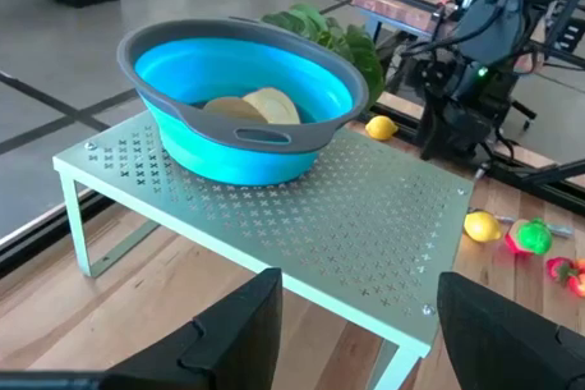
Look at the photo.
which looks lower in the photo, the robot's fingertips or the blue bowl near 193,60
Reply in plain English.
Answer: The robot's fingertips are lower in the photo.
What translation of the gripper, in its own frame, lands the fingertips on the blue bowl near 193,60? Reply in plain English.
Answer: Move 13.3cm to the left, 6.7cm up and 32.3cm forward.
